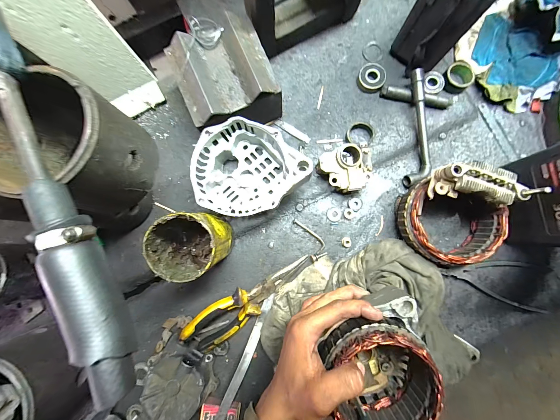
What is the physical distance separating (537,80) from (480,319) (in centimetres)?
35.7

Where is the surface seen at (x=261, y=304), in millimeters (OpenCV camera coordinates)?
(-28, 140, 365)

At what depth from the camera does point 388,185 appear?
1.226ft

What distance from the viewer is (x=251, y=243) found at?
372mm

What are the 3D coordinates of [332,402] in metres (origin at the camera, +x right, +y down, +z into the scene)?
(0.045, 0.166, 0.214)

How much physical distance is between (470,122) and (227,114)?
1.189 ft

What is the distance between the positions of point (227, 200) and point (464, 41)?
1.438 feet

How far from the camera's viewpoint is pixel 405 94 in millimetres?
366

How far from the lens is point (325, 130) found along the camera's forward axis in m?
0.382

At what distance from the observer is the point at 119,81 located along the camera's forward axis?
515 millimetres

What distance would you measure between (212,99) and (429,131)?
0.315 meters

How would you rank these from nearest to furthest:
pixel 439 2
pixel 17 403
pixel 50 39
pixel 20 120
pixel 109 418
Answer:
pixel 20 120
pixel 17 403
pixel 439 2
pixel 109 418
pixel 50 39

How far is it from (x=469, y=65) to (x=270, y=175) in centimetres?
33.5

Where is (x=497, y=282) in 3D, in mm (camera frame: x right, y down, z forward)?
(302, 100, 344)

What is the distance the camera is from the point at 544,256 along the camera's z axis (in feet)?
1.124

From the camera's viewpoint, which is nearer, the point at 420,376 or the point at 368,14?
the point at 420,376

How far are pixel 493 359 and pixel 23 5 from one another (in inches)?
70.19

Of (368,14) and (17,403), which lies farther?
(368,14)

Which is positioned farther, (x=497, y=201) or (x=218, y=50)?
(x=218, y=50)

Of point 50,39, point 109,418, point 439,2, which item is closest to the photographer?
point 439,2

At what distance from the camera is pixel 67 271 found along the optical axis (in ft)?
0.428

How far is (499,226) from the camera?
0.306 metres

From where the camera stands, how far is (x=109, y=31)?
0.418 m
